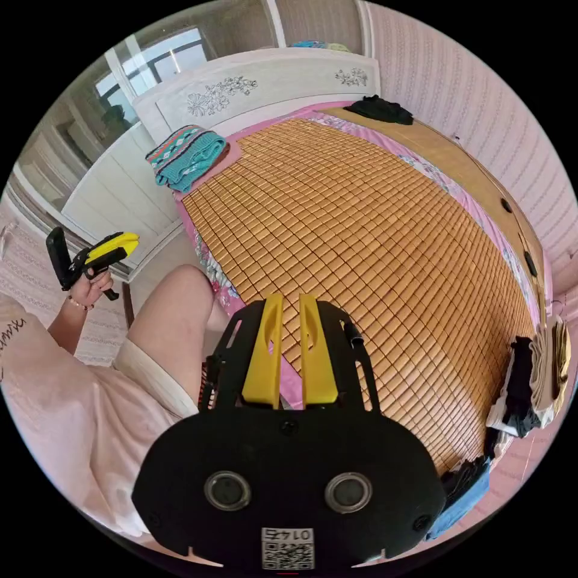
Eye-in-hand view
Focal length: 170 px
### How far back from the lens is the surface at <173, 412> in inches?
10.0 in

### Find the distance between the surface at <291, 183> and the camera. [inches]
17.9 in

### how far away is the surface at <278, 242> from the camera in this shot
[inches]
15.5 in

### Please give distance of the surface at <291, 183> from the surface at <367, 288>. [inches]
15.3 in

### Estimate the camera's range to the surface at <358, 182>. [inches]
16.9 in

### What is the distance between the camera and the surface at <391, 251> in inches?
14.0 in

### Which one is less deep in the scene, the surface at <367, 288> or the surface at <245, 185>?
The surface at <367, 288>

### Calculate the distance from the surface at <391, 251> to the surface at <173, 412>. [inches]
24.0 in

